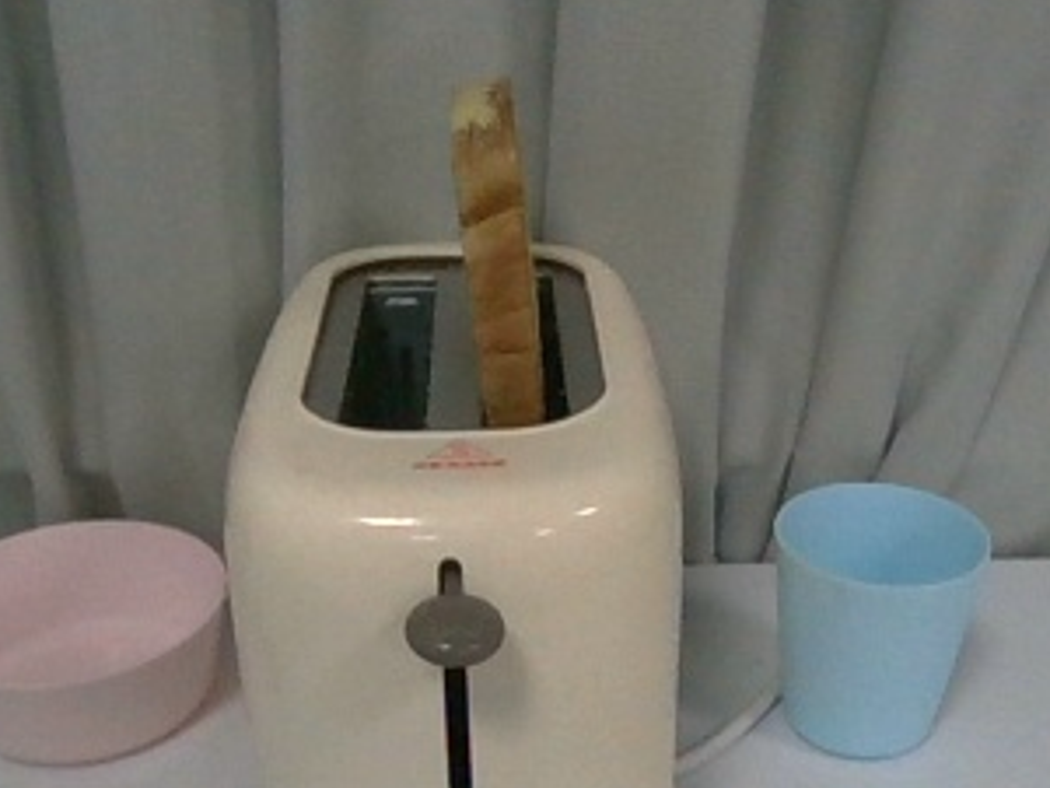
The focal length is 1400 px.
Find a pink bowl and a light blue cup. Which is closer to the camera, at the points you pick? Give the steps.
Pink bowl: at (64, 639), depth ≈ 58.1 cm
Light blue cup: at (890, 628), depth ≈ 48.1 cm
Compare the depths: 48.1 < 58.1
Closer: light blue cup
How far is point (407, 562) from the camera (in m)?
0.36
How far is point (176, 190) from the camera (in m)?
0.51
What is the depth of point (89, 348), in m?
0.56
